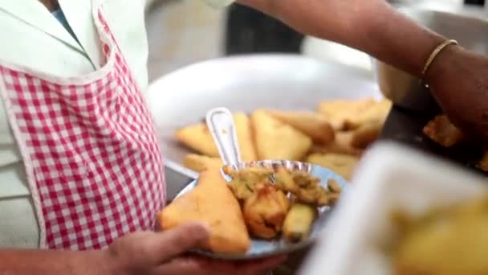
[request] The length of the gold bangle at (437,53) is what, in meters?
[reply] My estimate is 0.061 m.
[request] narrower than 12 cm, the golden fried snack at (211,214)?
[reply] Yep
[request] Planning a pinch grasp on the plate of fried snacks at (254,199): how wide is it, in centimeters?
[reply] 17.2 cm or so.
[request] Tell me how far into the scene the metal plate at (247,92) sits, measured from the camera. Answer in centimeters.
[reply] About 154.9 cm.
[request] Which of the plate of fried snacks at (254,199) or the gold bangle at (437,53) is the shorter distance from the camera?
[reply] The plate of fried snacks, by the look of it.
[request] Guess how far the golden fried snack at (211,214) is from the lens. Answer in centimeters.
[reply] The camera is 102.2 cm from the golden fried snack at (211,214).
